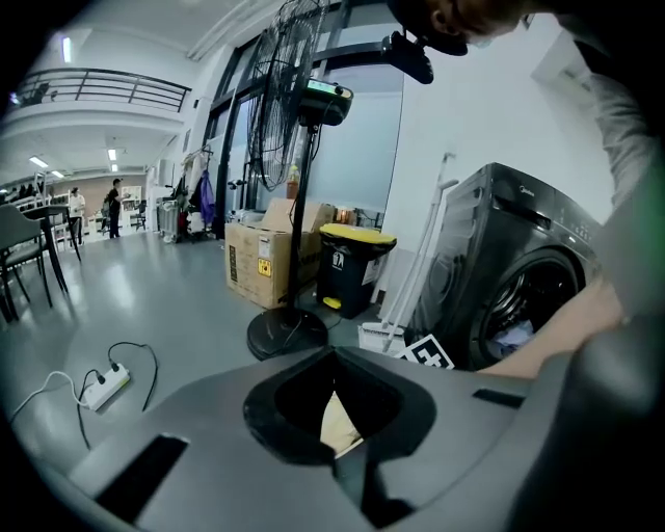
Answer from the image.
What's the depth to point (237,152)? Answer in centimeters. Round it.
Point (237,152) sits about 184 cm away.
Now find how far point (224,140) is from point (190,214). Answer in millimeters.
About 1315 mm apart.
